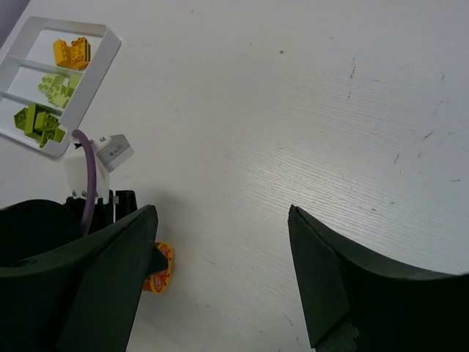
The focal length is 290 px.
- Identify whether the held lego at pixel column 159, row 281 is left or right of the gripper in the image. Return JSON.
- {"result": "left"}
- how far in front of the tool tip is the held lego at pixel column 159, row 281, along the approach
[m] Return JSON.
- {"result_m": 0.046}
